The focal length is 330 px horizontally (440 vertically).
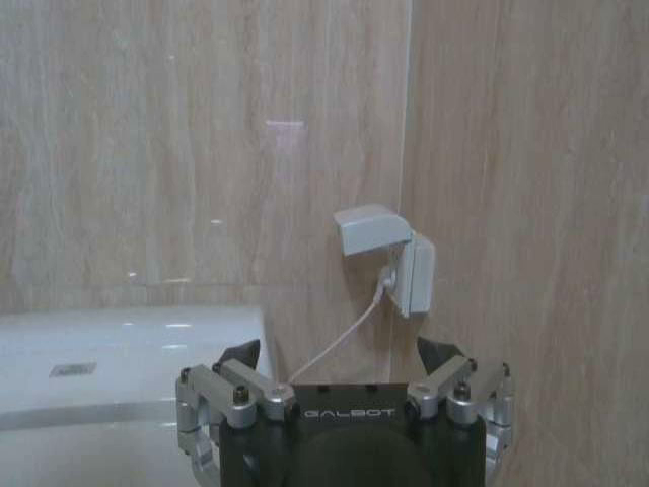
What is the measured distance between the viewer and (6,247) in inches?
20.94

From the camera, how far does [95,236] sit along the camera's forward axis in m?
0.563

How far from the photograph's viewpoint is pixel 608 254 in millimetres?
260

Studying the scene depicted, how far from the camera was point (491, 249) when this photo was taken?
39.8 centimetres

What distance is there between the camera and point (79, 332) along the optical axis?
0.427 meters

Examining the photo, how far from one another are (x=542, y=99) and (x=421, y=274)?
262mm

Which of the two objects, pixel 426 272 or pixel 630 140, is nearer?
pixel 630 140

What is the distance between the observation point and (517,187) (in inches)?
14.00

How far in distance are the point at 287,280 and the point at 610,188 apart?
49.7 centimetres

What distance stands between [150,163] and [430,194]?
47.7cm

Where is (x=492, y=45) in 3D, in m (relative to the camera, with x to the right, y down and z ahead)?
(0.199, -0.185, 0.396)

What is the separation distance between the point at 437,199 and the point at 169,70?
1.536 ft

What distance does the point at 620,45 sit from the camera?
25.6 cm

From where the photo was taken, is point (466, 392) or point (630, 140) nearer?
point (466, 392)

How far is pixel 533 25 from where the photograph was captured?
335 millimetres

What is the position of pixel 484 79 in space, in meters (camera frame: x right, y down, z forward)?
(0.195, -0.159, 0.409)

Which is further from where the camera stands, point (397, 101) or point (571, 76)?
point (397, 101)

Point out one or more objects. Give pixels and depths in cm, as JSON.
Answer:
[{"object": "wall socket box", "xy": [420, 276], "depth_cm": 53.5}]
